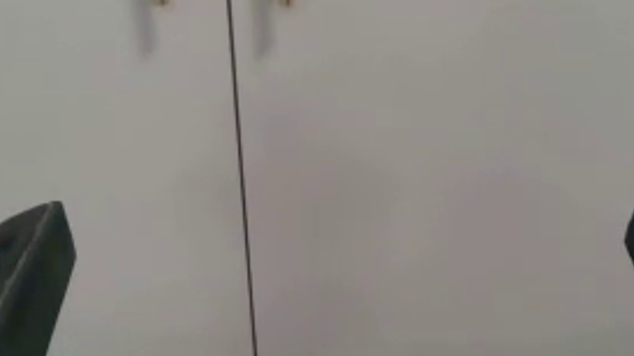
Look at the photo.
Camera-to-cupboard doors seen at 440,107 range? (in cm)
About 52.6 centimetres
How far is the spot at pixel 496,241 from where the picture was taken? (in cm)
About 59.0 centimetres
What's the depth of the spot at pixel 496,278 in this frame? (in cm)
About 61.0 centimetres
